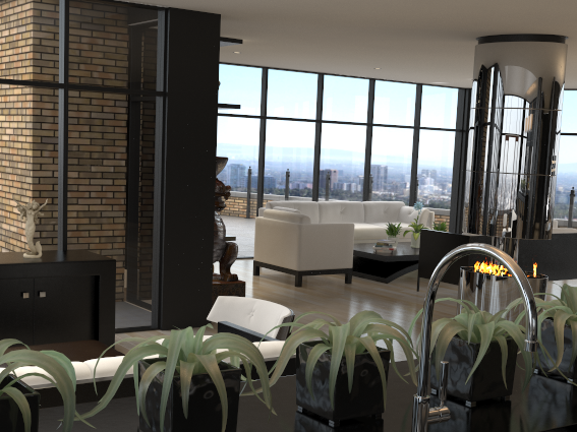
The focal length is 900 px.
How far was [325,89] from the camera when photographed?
13555 millimetres

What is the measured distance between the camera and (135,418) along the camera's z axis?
1.85m

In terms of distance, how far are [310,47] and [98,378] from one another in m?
7.24

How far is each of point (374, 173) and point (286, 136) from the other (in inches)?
70.4

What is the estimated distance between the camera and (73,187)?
24.1 ft

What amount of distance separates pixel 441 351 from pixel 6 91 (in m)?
5.73

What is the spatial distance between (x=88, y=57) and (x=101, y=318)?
84.0 inches

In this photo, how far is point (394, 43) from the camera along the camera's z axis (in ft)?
30.6

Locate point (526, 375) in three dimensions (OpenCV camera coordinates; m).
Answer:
(0.55, 0.37, 2.03)

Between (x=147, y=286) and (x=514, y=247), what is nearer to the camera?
(x=147, y=286)

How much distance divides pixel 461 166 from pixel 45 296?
9.94 metres

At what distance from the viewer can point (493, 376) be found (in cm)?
208

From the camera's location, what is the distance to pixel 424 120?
48.3 feet

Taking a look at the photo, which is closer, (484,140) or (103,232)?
(103,232)

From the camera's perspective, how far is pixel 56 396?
323 centimetres

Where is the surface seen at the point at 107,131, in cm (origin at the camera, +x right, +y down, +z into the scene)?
(-148, -69, 747)

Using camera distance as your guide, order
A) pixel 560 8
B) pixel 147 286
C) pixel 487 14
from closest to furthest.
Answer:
1. pixel 560 8
2. pixel 487 14
3. pixel 147 286

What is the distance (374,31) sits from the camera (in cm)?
845

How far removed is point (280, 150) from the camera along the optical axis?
13200 millimetres

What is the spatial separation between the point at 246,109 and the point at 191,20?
512 centimetres

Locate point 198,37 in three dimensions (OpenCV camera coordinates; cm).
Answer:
(-76, -151, 776)

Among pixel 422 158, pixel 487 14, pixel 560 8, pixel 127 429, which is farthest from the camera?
pixel 422 158
